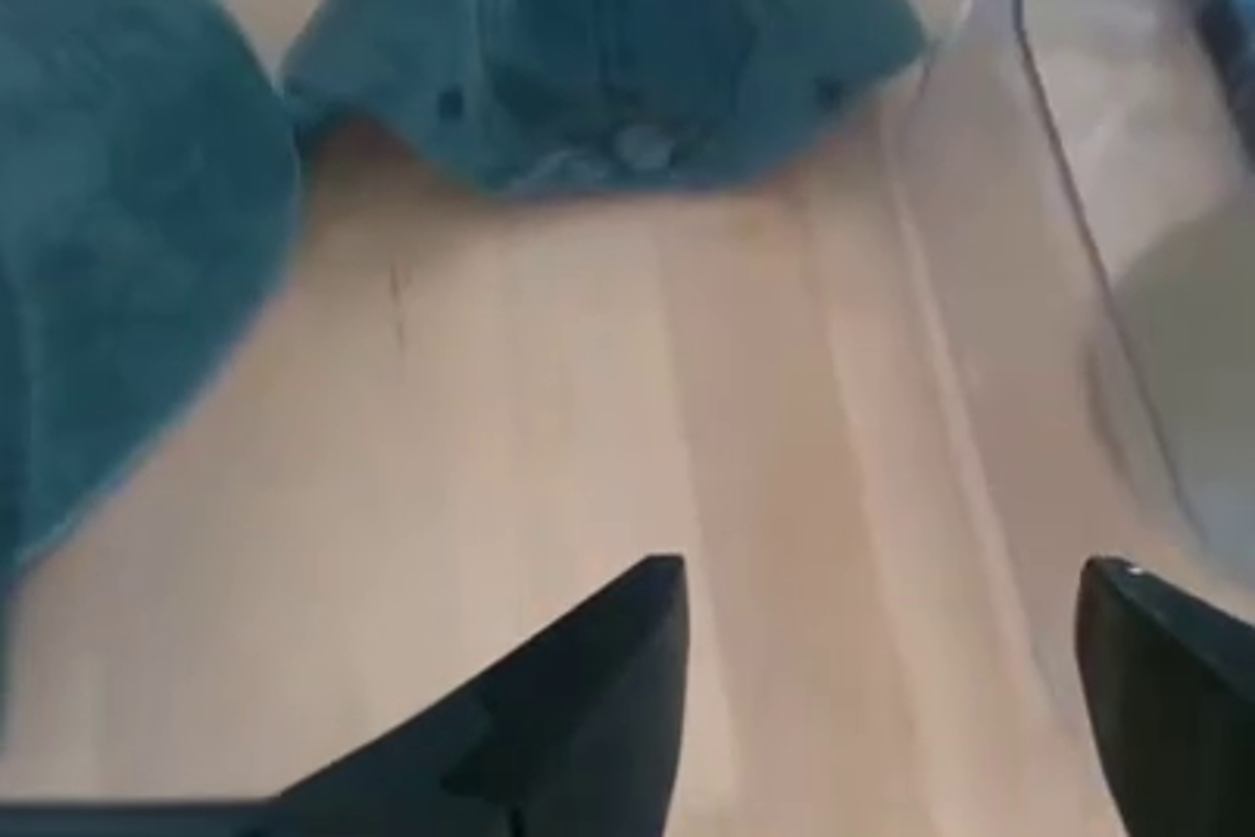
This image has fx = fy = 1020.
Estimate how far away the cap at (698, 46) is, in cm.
28.5
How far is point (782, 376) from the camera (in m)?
0.301
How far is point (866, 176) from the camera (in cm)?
33.8
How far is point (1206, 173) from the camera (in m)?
0.384
